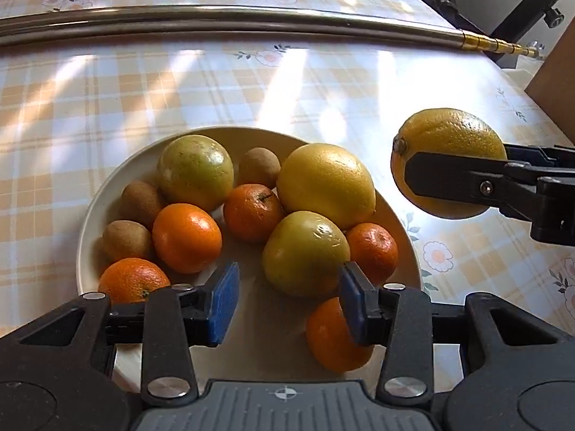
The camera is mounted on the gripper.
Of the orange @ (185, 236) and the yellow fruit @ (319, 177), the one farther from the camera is the yellow fruit.
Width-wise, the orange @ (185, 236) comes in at 3.8 cm.
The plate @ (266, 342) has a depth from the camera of 20.2 cm.
